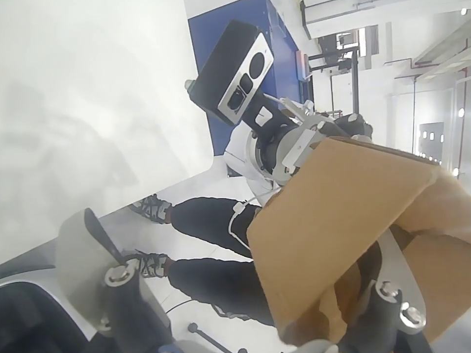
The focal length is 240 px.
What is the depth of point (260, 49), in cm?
16.7
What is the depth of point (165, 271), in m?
1.157
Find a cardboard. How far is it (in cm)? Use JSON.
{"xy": [351, 190], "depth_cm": 10.3}
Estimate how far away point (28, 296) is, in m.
0.530
